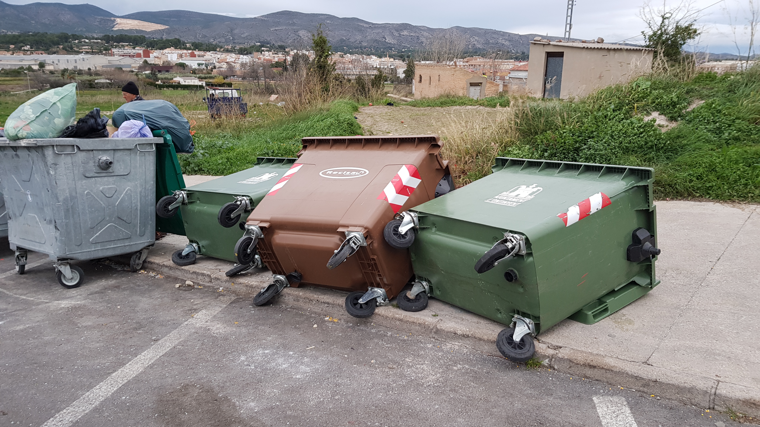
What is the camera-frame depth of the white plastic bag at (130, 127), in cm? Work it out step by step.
Opposite edges: (112, 135), (152, 134)
Physical size parallel to the image plane: about 40.4 cm
Size in the image = sqrt((152 - 112)^2 + (135 - 134)^2) = 40 px
Focal length: about 490 px
Distance = focal length * physical size / size in the image = 490 * 40.4 / 40 = 494.9 cm
